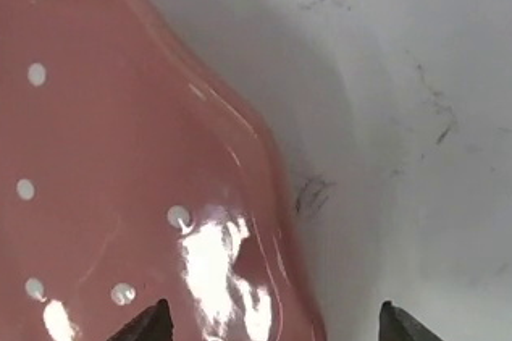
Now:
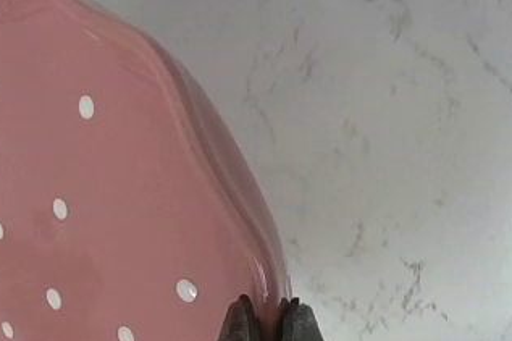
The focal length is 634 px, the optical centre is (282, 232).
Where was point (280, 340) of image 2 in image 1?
on the gripper
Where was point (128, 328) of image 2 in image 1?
moved
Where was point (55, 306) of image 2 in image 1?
moved
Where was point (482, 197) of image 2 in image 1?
out of view
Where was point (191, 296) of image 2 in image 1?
moved
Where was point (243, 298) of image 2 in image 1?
moved
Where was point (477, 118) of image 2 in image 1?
out of view
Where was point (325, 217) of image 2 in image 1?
out of view
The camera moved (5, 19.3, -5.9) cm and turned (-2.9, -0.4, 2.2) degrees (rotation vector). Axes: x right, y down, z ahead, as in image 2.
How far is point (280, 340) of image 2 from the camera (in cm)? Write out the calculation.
Match in image 1: it moves with the camera, so can't triangulate
Depth ~ 12.3 cm
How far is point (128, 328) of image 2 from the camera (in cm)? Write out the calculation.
Match in image 1: it moved, so can't triangulate
Depth ~ 18.2 cm
